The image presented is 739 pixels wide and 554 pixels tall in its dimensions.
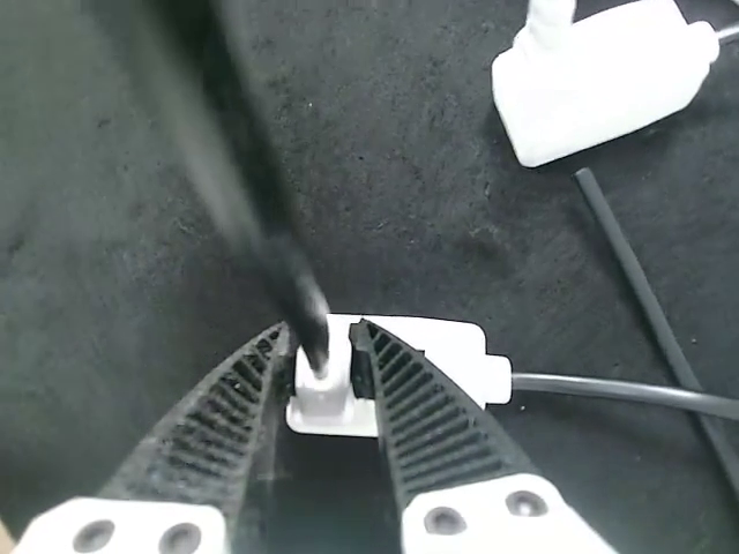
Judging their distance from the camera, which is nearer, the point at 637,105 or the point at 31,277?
the point at 637,105

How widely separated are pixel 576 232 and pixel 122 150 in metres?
0.139

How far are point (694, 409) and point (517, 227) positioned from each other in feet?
0.215

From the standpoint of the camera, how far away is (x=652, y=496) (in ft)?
0.444

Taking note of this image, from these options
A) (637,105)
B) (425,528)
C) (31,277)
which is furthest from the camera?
(31,277)

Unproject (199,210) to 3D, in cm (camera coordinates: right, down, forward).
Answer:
(-5.0, -1.8, 15.9)

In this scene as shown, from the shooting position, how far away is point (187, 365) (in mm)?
150

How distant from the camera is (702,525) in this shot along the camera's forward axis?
0.437 ft

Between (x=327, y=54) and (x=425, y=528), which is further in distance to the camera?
(x=327, y=54)

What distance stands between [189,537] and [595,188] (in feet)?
0.432

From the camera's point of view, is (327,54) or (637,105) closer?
(637,105)

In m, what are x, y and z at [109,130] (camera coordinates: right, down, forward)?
(-0.080, -0.044, 0.166)

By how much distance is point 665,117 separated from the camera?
15.5 centimetres

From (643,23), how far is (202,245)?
137 millimetres

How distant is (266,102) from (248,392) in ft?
0.323

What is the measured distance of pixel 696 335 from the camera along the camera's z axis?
14.3cm

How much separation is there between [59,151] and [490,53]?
0.453 feet

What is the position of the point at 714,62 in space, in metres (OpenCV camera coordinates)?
(0.106, -0.062, 0.158)

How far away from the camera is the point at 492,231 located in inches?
5.98

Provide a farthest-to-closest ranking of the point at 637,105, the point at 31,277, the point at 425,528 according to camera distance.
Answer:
1. the point at 31,277
2. the point at 637,105
3. the point at 425,528

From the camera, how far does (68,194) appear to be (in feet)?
0.534

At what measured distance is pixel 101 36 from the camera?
0.570 ft

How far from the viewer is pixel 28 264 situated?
0.521ft
